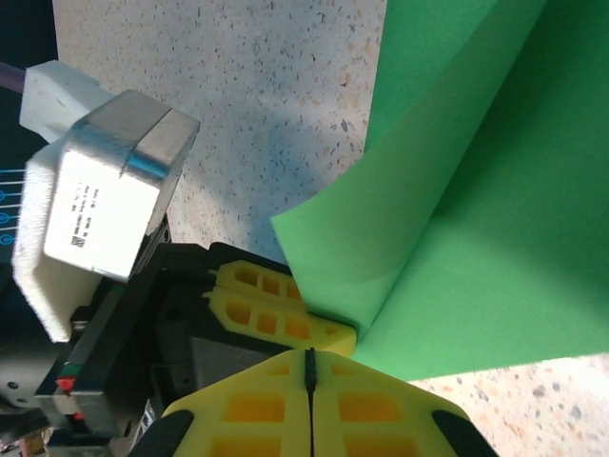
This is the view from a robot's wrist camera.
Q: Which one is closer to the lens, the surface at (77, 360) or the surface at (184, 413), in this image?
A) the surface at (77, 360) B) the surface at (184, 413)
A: B) the surface at (184, 413)
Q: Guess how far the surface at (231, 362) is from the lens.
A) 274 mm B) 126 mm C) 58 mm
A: B) 126 mm
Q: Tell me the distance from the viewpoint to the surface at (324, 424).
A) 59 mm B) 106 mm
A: A) 59 mm
